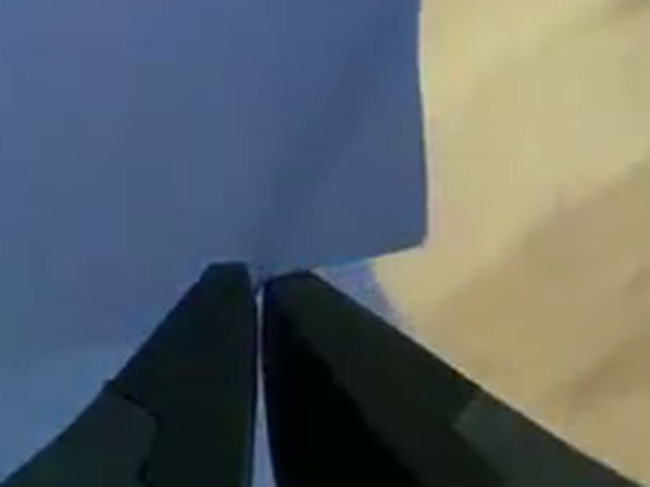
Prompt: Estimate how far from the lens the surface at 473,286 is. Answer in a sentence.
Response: That's 0.293 metres.

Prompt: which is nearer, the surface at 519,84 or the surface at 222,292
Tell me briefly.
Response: Should be the surface at 222,292.

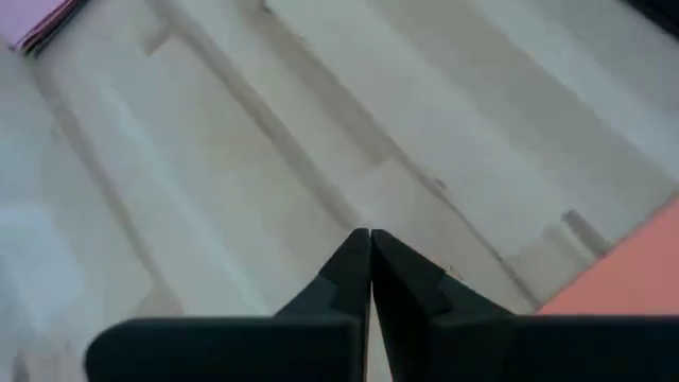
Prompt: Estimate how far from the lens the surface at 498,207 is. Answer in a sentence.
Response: That's 0.184 metres.

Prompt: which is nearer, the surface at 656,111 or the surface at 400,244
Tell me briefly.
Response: Should be the surface at 400,244.

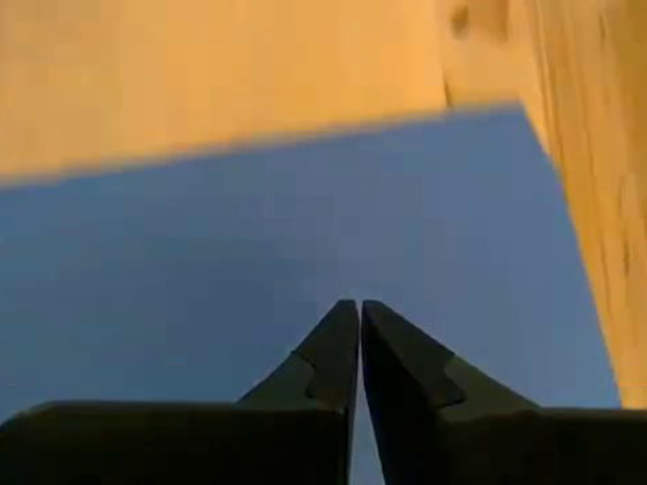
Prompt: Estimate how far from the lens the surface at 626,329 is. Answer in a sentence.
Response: That's 0.162 metres.

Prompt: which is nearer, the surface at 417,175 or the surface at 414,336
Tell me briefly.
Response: Should be the surface at 414,336.

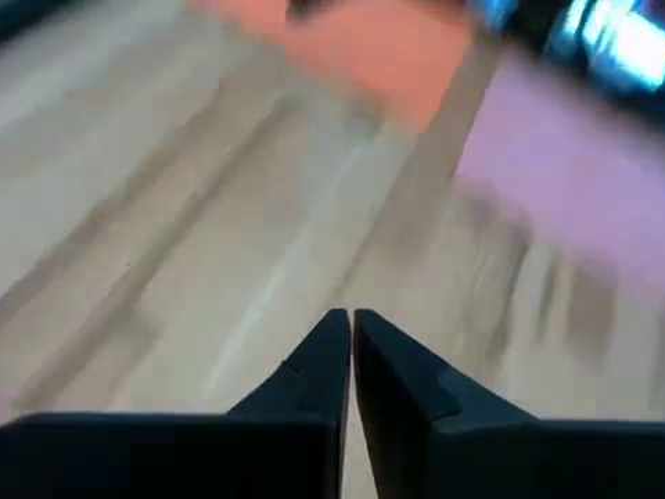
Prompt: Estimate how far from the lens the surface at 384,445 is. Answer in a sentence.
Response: That's 0.081 metres.

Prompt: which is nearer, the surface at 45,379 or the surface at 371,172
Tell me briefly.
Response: Should be the surface at 45,379.

